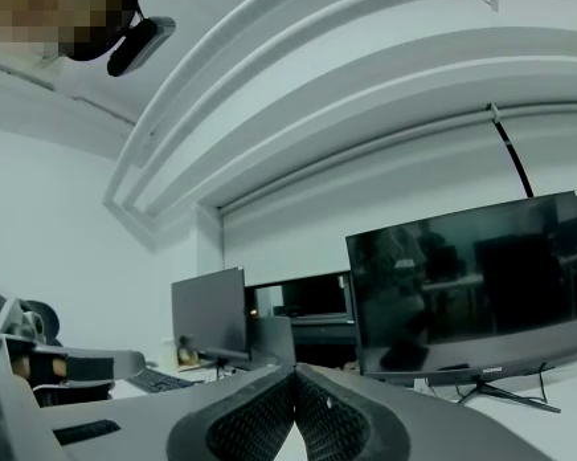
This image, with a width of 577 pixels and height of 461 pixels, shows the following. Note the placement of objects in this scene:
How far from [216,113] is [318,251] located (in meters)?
0.98

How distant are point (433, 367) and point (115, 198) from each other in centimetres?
234.2

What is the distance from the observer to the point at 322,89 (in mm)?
862

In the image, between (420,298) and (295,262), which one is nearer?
(420,298)

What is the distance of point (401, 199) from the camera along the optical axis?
31.87 inches

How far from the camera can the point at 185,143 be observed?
1.25 metres

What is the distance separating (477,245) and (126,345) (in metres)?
2.12

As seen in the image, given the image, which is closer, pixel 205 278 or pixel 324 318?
pixel 205 278

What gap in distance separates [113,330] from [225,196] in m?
1.40

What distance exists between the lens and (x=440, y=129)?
2.471 ft

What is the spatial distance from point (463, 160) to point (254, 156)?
1004mm

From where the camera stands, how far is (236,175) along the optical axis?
114.2 centimetres

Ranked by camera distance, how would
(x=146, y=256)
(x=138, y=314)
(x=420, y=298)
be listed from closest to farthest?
(x=420, y=298)
(x=138, y=314)
(x=146, y=256)

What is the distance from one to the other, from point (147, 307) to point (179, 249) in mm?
669

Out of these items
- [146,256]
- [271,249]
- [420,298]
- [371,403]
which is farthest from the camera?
[146,256]

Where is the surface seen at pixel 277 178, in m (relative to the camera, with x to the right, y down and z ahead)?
(-0.066, -0.311, 1.191)

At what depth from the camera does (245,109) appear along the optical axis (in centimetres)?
103.4

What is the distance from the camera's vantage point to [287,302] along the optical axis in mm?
1122

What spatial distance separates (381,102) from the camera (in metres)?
0.74

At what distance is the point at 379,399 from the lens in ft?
0.18

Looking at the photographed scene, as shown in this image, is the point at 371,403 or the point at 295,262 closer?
the point at 371,403

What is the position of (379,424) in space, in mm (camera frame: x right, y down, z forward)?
(29, 59, 41)

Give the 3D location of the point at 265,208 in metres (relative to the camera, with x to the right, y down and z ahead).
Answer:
(-0.142, -0.137, 1.241)
